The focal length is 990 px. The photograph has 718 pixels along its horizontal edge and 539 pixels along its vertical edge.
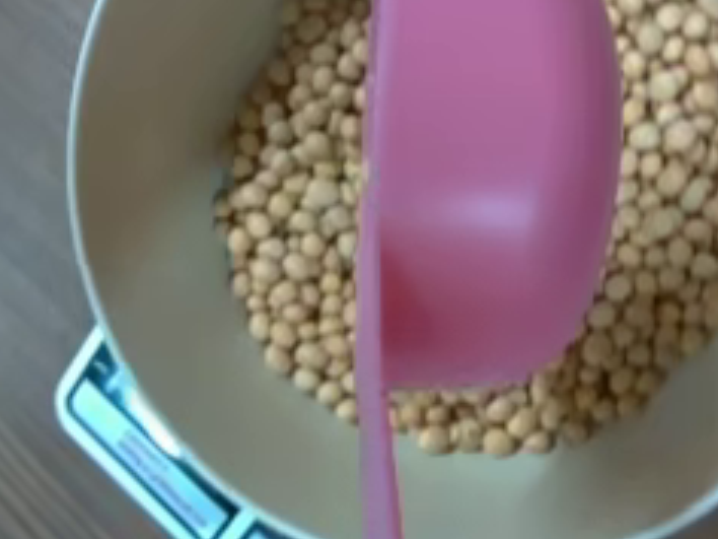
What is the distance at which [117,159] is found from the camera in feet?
0.743

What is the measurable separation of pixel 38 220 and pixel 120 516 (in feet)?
0.339

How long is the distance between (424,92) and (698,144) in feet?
0.407

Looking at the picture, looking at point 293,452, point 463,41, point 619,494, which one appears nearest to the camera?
point 463,41

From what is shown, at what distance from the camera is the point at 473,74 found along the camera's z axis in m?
0.120

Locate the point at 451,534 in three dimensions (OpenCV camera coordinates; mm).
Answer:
(20, 55, 203)

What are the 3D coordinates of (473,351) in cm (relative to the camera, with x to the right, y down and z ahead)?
(1.5, 1.1, 12.8)

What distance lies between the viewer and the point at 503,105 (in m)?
0.119

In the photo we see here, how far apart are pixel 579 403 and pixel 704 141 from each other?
0.067 metres

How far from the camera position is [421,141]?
11.9cm

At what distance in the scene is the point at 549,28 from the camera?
0.121 meters

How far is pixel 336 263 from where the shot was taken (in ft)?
0.817

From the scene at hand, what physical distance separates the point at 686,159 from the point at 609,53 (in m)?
0.106

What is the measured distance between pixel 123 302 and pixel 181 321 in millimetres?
16

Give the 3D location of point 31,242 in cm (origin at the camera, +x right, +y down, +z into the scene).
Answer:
(-11.0, -0.9, 34.3)

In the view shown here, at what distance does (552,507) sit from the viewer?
0.686ft

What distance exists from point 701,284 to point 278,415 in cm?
10.4

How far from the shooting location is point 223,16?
0.241m

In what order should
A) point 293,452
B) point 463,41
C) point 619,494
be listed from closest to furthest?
point 463,41 → point 619,494 → point 293,452

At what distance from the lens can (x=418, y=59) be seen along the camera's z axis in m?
0.121

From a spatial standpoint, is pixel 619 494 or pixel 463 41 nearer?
pixel 463 41

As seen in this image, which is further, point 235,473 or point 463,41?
point 235,473

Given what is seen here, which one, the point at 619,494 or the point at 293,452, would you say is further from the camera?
the point at 293,452
